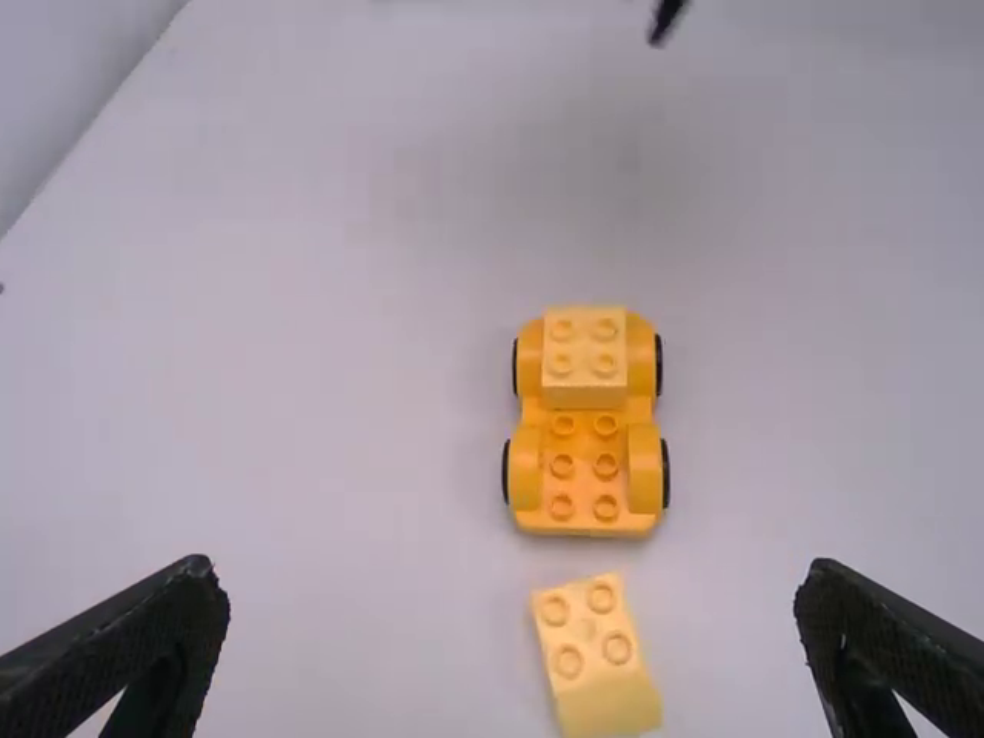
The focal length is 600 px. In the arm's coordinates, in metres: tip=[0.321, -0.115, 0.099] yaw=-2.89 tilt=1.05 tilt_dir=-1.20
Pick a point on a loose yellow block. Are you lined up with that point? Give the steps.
Loose yellow block: pixel (597, 654)
Spot straight below the gripper: (588, 679)
Error right in the image ≈ 0.003 m
Error up in the image ≈ 0.007 m
Image right, in the arm's axes = (cos(yaw), sin(yaw)) = (cos(-2.89), sin(-2.89)) = (-0.969, -0.249)
Image up, in the arm's axes = (-sin(yaw), cos(yaw)) = (0.249, -0.969)
Move = error right × image right + error up × image up = 0.003 × (-0.969, -0.249) + 0.007 × (0.249, -0.969) = (-0.001, -0.008) m
New position = tip + move = (0.321, -0.115) + (-0.001, -0.008) = (0.320, -0.123) m
Distance to move = √((-0.001)² + (-0.008)²) = 0.008 m
Lined up (within 0.02 m)? 0.008 < 0.02, so yes
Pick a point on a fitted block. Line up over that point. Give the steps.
Fitted block: pixel (585, 357)
Spot straight below the gripper: (588, 679)
Error right in the image ≈ 0.010 m
Error up in the image ≈ 0.107 m
Image right, in the arm's axes = (cos(yaw), sin(yaw)) = (cos(-2.89), sin(-2.89)) = (-0.969, -0.249)
Image up, in the arm's axes = (-sin(yaw), cos(yaw)) = (0.249, -0.969)
Move = error right × image right + error up × image up = 0.010 × (-0.969, -0.249) + 0.107 × (0.249, -0.969) = (0.017, -0.106) m
New position = tip + move = (0.321, -0.115) + (0.017, -0.106) = (0.338, -0.221) m
Distance to move = √(0.017² + (-0.106)²) = 0.107 m
Already lined up (within 0.02 m)? 0.107 ≥ 0.02, so no
